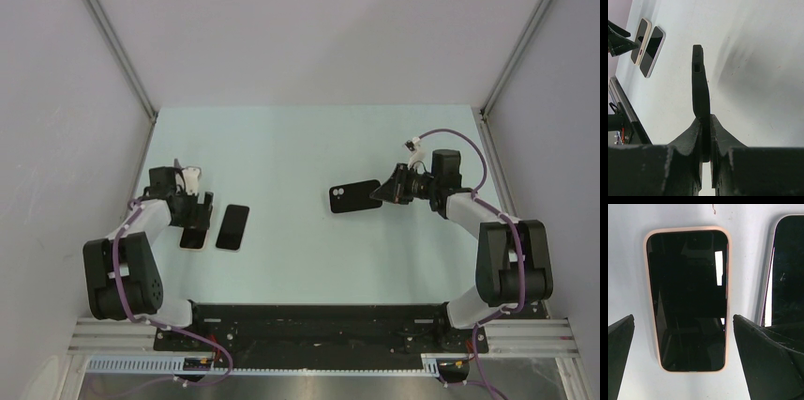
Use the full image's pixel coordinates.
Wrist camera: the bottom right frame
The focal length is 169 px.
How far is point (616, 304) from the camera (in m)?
0.170
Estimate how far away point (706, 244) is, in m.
0.139
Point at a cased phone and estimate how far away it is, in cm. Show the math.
Position in the image: (687, 301)
Edges: (652, 301), (726, 301)
Span in pixels = 726 - 652 = 74 px
Real span: about 6.8 cm
Distance = focal length * real span / span in pixels = 169 * 6.8 / 74 = 15.5 cm
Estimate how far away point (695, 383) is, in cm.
20.4
